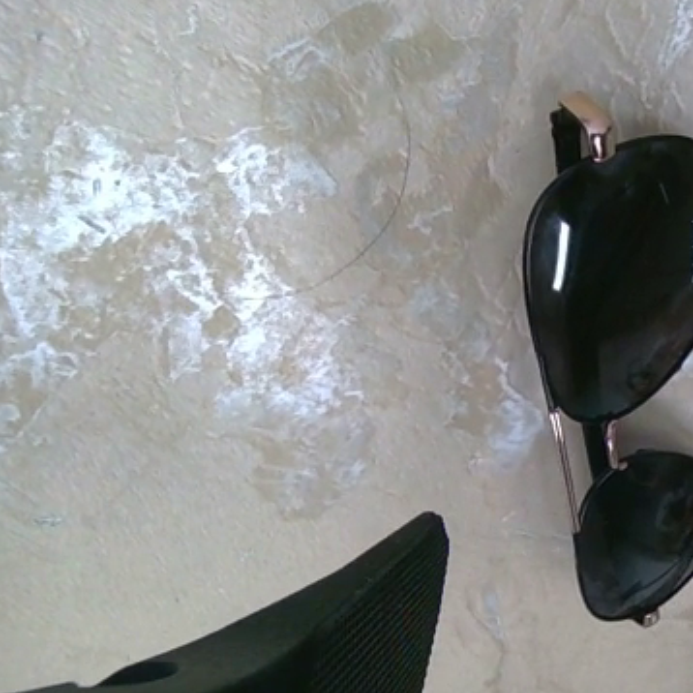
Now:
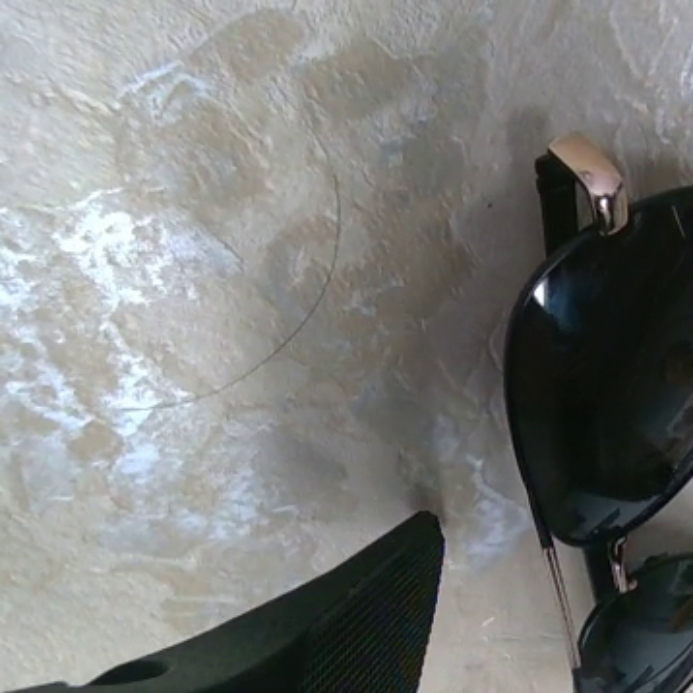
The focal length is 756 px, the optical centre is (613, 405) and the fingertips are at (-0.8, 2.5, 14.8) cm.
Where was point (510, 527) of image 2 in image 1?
[527, 427]
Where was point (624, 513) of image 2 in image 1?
[617, 403]
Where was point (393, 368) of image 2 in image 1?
[442, 278]
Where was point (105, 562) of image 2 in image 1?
[217, 427]
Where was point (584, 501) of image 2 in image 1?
[585, 387]
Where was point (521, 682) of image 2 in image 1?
[535, 580]
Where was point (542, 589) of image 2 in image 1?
[553, 489]
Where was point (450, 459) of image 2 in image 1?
[482, 360]
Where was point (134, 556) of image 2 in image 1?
[238, 425]
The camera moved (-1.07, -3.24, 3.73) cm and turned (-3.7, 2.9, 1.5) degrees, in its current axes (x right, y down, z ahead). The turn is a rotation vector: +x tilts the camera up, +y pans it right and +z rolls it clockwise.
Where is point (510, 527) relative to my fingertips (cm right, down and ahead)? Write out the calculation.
In image 1: (527, 427)
Lens distortion: small
Without the rotation = (527, 427) rotated by (3.7, -2.9, -1.5) degrees = (488, 381)
Shift in y = 381 - 527 = -146 px
Pixels from centre = 381 - 405 = -24 px
Depth = (focal length · move down - pixels from centre · move ahead) / shift = (756 · (-3.24) - (-24) · 3.73) / (-146) = (-2449.44 - (-89.52)) / (-146) = -2359.92 / (-146) = 16.2 cm
Right of the camera = (x - centre x) · depth / focal length = (510 - 613) · 16.2 / 756 = -2.2 cm
Down from the camera = (y - centre y) · depth / focal length = (527 - 405) · 16.2 / 756 = 2.6 cm
Offset = (right, down, depth) - fingertips = (-2.2, 2.6, 16.2) - (-0.8, 2.5, 14.8) = (-1.4, 0.1, 1.4) cm
Is that point where the fingertips would close? maybe
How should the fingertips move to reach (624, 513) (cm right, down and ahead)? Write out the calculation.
In image 1: (617, 403)
Lens distortion: small
Without the rotation = (617, 403) rotated by (3.7, -2.9, -1.5) degrees = (578, 354)
Shift in y = 354 - 513 = -159 px
Pixels from centre = 354 - 405 = -51 px
Depth = (focal length · move down - pixels from centre · move ahead) / shift = (756 · (-3.24) - (-51) · 3.73) / (-159) = (-2449.44 - (-190.23)) / (-159) = -2259.21 / (-159) = 14.2 cm
Right of the camera = (x - centre x) · depth / focal length = (624 - 613) · 14.2 / 756 = 0.2 cm
Down from the camera = (y - centre y) · depth / focal length = (513 - 405) · 14.2 / 756 = 2.0 cm
Offset = (right, down, depth) - fingertips = (0.2, 2.0, 14.2) - (-0.8, 2.5, 14.8) = (1.0, -0.5, -0.6) cm
Is that point where the fingertips would close? yes
